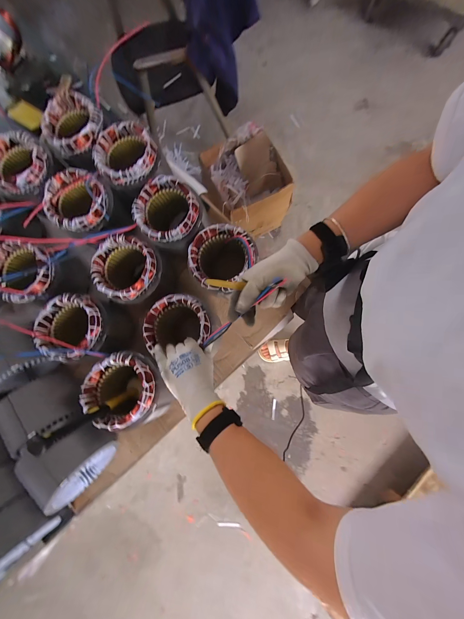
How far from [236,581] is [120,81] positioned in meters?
2.710

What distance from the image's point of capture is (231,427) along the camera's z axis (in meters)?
0.324

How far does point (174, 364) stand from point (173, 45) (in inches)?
58.73

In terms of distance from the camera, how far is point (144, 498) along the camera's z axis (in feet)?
4.210

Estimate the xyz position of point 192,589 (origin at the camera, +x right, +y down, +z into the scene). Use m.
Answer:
(-0.200, 1.433, 1.179)

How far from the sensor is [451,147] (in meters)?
0.250

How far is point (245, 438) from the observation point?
30.9 cm

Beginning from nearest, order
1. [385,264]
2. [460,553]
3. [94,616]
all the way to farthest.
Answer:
[460,553] → [385,264] → [94,616]

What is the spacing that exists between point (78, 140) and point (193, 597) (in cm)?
196.6

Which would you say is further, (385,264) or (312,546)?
(385,264)

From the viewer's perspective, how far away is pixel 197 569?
3.960 feet

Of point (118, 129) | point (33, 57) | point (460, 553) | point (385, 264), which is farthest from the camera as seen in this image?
point (33, 57)

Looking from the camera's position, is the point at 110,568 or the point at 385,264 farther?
the point at 110,568

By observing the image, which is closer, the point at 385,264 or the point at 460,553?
the point at 460,553

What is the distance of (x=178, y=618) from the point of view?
1137 mm

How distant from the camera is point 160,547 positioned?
123.7cm

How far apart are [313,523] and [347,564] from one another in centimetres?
3.9

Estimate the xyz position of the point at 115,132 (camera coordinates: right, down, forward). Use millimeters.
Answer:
(-275, -415, 540)

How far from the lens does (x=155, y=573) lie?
3.938 ft

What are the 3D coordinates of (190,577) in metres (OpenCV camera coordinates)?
(-0.216, 1.393, 1.197)

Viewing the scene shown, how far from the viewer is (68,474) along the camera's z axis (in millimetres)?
434

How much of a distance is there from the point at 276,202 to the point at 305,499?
3.984 feet

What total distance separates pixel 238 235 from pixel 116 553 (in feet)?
5.637
